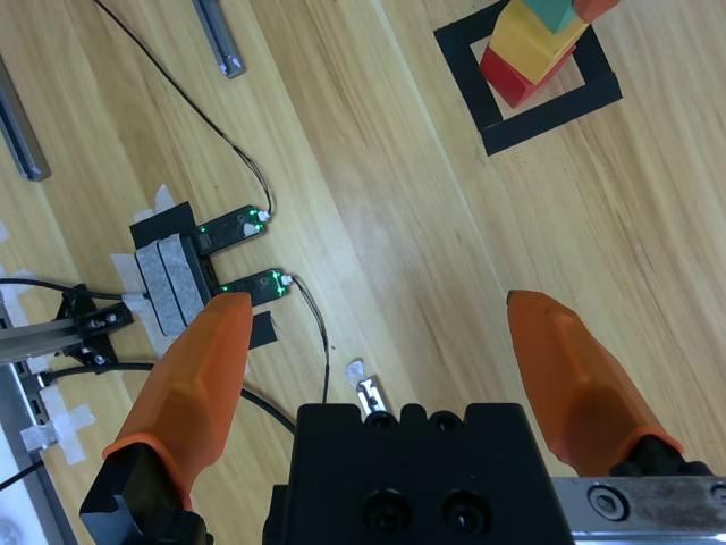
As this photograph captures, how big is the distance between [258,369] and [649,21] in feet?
1.277

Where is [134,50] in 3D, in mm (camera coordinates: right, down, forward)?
(-186, -188, 358)

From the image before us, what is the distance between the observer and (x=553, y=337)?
11.3cm

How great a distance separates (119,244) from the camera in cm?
36.8

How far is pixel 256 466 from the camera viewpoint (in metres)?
0.364

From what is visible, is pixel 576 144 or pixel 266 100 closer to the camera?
pixel 576 144

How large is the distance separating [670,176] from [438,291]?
0.185 metres

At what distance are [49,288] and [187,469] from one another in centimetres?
36.9

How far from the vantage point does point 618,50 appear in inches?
12.44

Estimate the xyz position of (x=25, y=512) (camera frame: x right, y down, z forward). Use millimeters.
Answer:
(-300, 205, 391)

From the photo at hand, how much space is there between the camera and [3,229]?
14.95 inches

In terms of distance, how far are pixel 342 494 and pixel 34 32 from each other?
1.538 ft

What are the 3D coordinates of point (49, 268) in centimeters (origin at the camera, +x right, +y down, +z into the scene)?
(-26.9, -1.2, 37.7)

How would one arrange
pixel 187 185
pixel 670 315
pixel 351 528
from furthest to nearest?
pixel 187 185 > pixel 670 315 > pixel 351 528

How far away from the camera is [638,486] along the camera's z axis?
0.075 metres

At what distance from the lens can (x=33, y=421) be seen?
0.379 metres

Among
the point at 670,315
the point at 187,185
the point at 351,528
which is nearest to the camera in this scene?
the point at 351,528

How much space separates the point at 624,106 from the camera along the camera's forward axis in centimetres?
31.8

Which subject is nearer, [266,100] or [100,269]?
[266,100]

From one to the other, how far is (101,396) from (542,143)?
41.1cm

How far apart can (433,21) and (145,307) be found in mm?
318

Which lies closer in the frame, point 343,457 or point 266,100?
point 343,457

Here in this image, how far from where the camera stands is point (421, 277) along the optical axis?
34.1 centimetres
